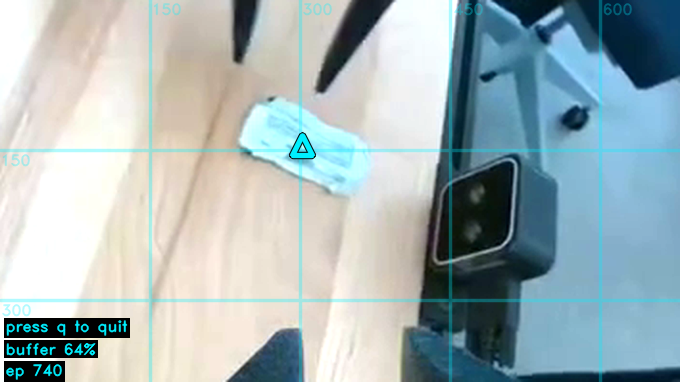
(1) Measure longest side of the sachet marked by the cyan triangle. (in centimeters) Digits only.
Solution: 5.7
